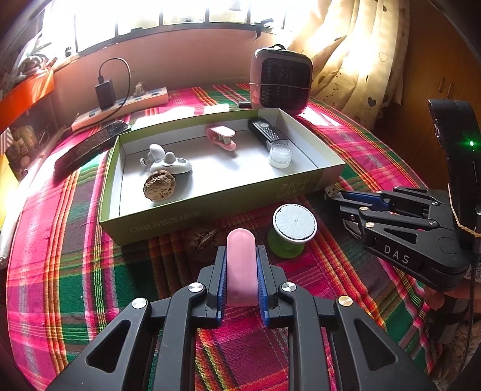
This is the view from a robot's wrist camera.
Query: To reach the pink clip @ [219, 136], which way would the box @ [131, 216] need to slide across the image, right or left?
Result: right
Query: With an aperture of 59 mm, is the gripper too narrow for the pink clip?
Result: no
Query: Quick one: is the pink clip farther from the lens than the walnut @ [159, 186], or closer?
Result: farther
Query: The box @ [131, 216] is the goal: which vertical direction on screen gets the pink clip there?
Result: down
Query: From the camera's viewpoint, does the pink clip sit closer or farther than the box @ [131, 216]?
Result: farther
